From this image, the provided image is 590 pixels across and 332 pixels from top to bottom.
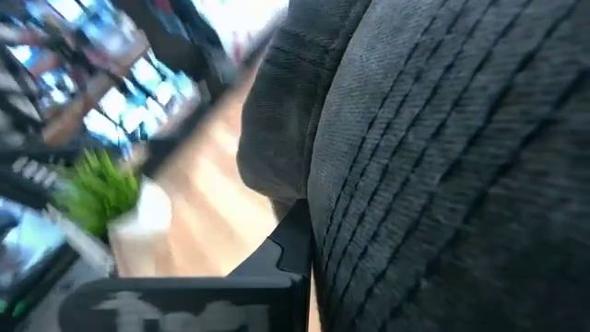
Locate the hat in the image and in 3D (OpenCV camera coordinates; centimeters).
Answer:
(442, 158), at (2.7, -0.2, 5.4)

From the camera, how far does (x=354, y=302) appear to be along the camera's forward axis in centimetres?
6.3

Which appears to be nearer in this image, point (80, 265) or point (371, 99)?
point (371, 99)

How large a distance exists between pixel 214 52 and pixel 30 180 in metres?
0.387

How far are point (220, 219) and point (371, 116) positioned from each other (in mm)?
399

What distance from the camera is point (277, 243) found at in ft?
0.236

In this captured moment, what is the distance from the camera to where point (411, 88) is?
63 mm

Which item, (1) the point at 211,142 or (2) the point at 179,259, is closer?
(2) the point at 179,259

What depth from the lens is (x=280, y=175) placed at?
123mm

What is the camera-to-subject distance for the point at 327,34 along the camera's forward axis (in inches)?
4.09

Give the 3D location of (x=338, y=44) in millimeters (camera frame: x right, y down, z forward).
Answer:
(15, -42, 102)

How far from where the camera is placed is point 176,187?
545 millimetres

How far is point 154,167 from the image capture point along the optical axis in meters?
0.628

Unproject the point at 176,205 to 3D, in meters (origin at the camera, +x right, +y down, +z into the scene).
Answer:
(-0.204, 0.066, 0.516)

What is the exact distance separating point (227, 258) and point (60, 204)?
246 millimetres

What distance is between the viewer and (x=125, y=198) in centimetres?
43.9

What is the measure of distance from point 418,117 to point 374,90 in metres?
0.017

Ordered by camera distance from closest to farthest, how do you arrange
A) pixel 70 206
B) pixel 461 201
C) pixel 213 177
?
pixel 461 201 < pixel 70 206 < pixel 213 177
